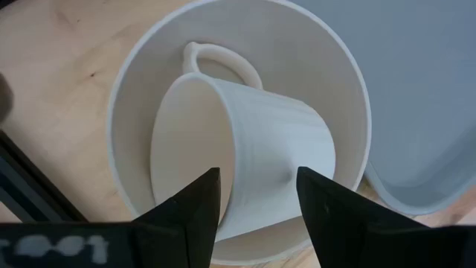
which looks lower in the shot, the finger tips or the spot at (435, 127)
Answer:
The finger tips
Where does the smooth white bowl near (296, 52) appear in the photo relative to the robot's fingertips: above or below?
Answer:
Above
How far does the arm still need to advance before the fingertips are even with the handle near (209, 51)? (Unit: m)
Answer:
0.065
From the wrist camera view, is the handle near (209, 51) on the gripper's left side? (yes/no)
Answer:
Yes
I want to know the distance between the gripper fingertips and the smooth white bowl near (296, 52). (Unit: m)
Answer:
0.092
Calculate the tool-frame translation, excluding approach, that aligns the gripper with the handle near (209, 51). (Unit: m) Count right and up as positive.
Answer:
-0.030, 0.054
